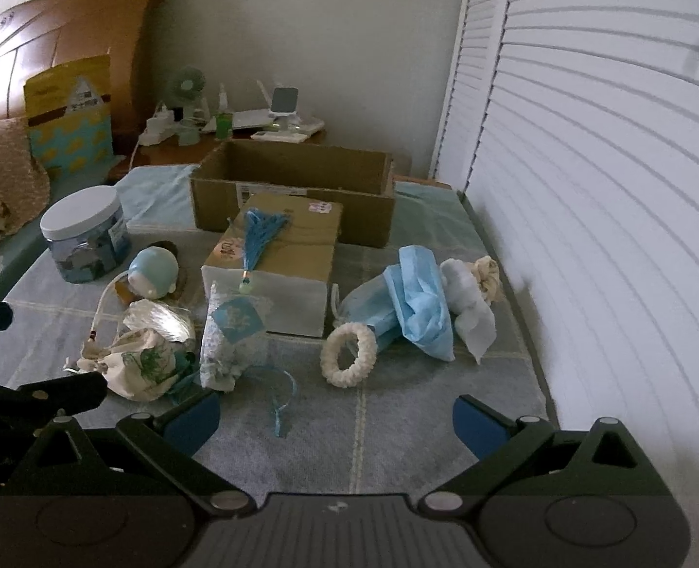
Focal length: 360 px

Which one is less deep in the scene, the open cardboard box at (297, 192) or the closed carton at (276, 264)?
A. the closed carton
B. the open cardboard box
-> A
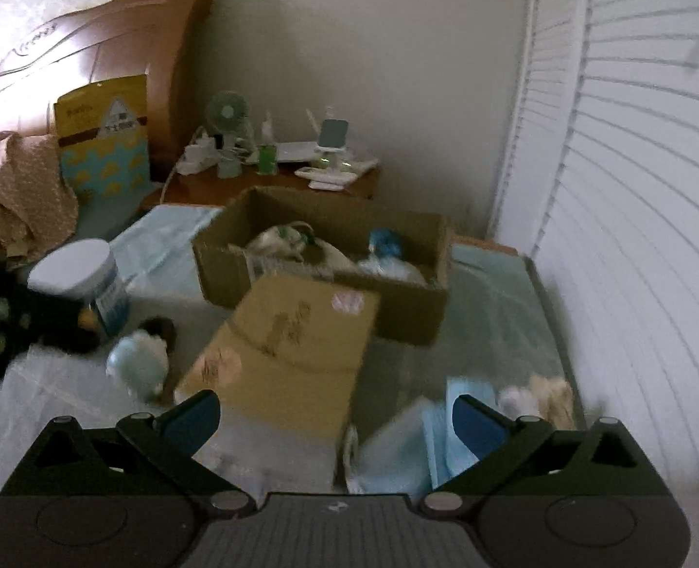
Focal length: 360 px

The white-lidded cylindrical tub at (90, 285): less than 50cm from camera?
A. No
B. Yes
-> B
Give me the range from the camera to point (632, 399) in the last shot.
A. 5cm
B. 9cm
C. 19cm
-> C
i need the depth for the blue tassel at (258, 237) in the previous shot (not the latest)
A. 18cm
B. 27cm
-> B
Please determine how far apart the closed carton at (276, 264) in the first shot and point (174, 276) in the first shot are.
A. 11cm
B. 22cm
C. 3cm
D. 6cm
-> A
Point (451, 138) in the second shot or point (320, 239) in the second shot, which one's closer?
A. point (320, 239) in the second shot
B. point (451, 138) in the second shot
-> A
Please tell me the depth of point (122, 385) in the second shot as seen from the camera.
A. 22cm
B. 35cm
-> A
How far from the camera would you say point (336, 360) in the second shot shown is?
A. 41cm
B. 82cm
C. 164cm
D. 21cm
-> D
